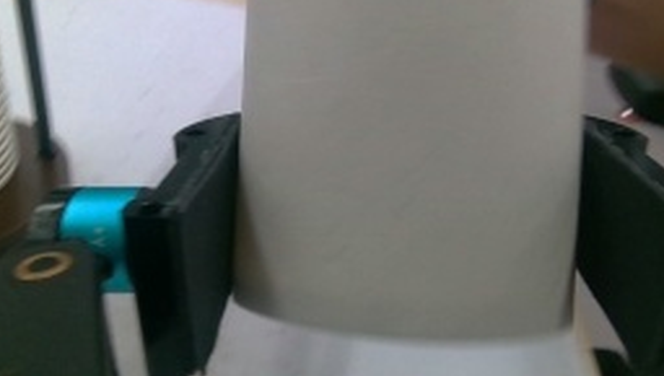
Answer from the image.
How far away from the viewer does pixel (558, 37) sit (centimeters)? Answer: 8.1 centimetres
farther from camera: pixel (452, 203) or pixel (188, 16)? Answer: Pixel (188, 16)
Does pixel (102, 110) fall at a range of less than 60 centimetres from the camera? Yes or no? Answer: Yes
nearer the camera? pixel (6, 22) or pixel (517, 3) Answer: Pixel (517, 3)
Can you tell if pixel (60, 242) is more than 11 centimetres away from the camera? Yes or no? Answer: No
